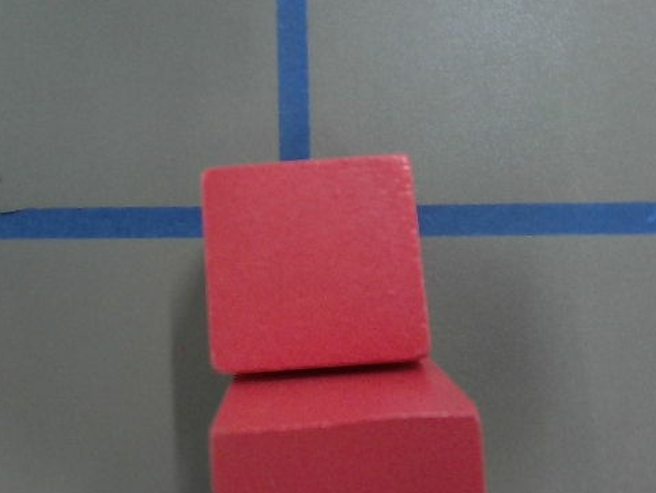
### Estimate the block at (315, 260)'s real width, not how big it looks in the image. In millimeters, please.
About 51 millimeters across.

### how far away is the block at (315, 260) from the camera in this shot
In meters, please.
Approximately 0.150 meters.

